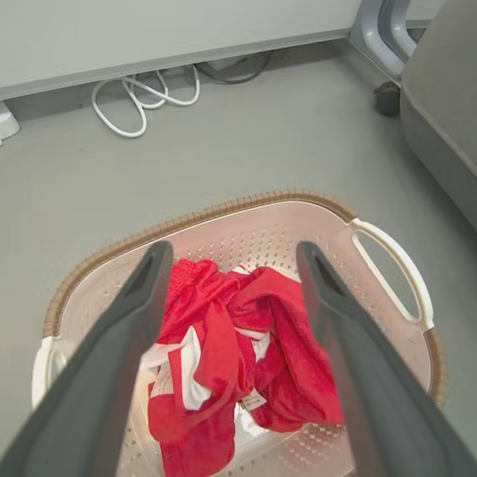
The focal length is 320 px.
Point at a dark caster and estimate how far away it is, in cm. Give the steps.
Position in the image: (387, 98)
Edges: (386, 82), (386, 116)
Apparent size = 116 − 82 = 34 px
Physical size ≈ 6.3 cm
Depth = focal length × physical size / apparent size = 320 × 6.3 / 34 = 59.3 cm
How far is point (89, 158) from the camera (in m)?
0.51
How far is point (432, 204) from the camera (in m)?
0.53
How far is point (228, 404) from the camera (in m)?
0.27
